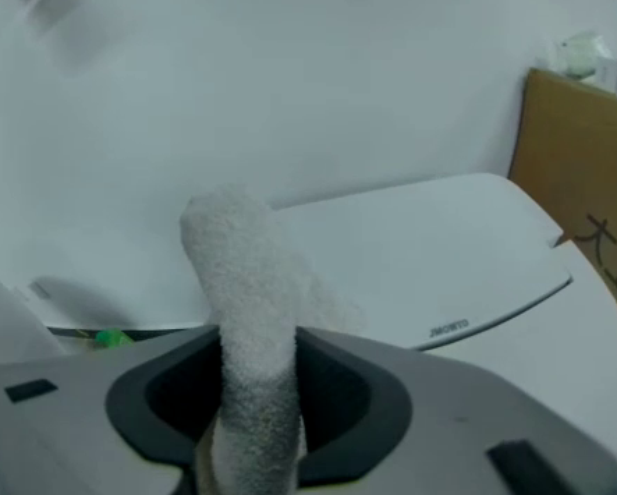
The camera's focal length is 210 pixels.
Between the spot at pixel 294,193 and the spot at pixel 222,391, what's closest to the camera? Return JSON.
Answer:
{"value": "spot at pixel 222,391"}
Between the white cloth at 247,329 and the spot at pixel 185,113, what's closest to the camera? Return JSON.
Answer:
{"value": "white cloth at 247,329"}
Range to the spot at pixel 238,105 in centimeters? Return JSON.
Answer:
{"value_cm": 25.4}
